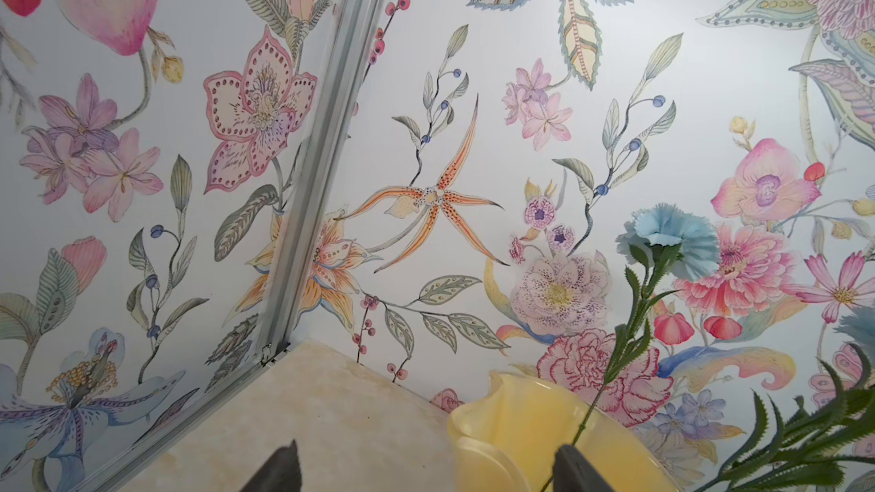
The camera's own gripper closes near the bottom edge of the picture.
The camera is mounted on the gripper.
The vase right of the gripper? Answer in JSON.
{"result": true}
Along the direction of approach, how far does the vase lie ahead of the tips? (Unit: cm) Answer in JSON.
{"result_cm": 6.2}
